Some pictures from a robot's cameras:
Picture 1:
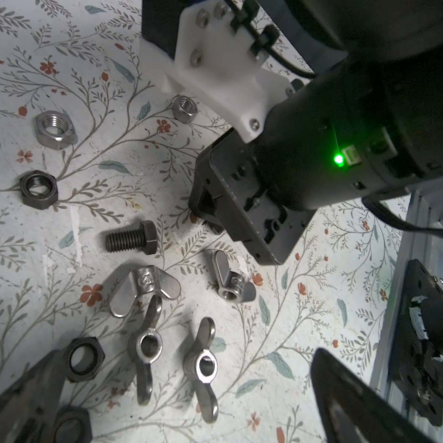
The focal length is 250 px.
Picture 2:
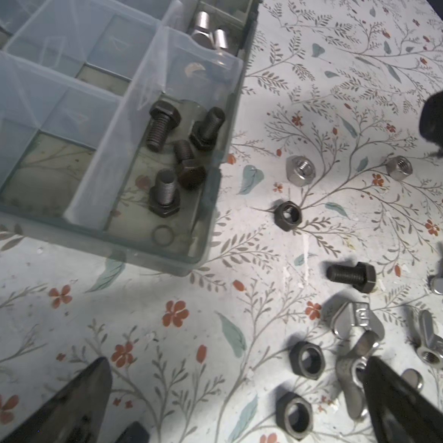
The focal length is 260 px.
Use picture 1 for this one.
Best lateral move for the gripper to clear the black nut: right.
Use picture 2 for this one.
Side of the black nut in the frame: right.
